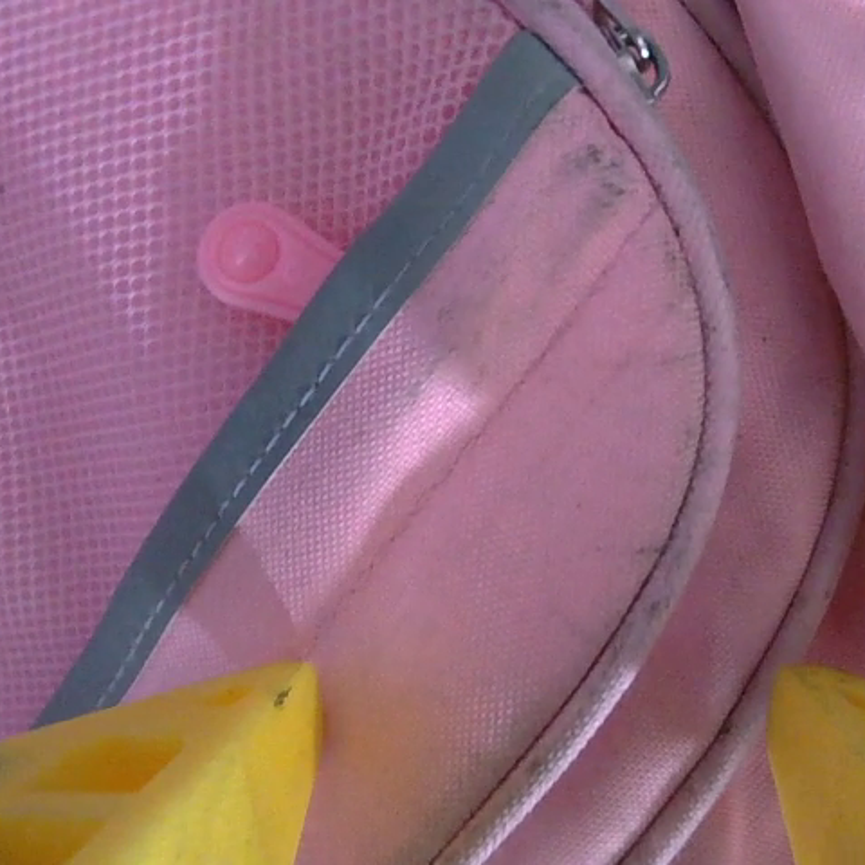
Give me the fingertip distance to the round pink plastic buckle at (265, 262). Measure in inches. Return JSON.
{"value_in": 2.5}
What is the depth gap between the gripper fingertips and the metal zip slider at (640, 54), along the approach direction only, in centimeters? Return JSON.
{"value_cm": 3.5}
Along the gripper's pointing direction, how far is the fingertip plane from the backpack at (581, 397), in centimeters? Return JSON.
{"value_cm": 1.5}
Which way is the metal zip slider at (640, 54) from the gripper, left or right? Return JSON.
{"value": "right"}
